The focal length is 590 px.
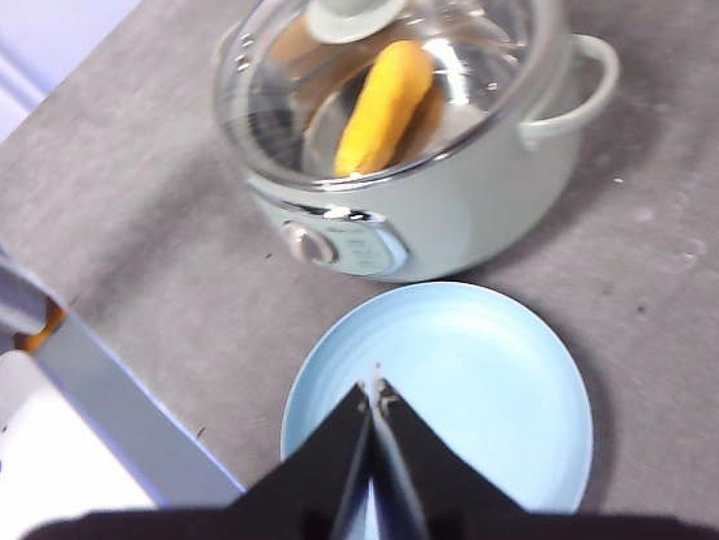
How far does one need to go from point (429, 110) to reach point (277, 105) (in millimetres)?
125

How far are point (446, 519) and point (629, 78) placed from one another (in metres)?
0.489

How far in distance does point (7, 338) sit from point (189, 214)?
4.517ft

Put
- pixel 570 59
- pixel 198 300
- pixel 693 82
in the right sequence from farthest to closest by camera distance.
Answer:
1. pixel 198 300
2. pixel 693 82
3. pixel 570 59

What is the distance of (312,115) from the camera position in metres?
0.492

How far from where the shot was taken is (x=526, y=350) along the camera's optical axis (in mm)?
384

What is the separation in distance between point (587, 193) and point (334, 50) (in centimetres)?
23.0

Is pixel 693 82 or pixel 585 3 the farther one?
pixel 585 3

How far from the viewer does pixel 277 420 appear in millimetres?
440

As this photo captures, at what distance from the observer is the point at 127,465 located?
481mm

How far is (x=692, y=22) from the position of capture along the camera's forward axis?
47.5 cm

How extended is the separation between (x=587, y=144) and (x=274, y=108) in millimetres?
243

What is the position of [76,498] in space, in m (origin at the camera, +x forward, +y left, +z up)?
(0.479, 0.228, -0.185)

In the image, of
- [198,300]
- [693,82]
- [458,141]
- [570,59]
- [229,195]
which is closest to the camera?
[458,141]

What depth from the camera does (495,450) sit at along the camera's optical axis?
0.366 meters

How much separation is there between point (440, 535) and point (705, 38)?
521mm

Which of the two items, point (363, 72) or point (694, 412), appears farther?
point (363, 72)

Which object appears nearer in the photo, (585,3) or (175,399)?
(175,399)

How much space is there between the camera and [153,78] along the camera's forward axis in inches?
28.95

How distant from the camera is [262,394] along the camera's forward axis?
45.6 cm

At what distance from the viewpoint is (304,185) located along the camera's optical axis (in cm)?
36.0

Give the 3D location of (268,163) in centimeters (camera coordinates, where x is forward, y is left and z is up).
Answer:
(38.6, 5.9, 6.9)

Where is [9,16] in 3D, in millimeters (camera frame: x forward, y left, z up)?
(1382, 801, 582)
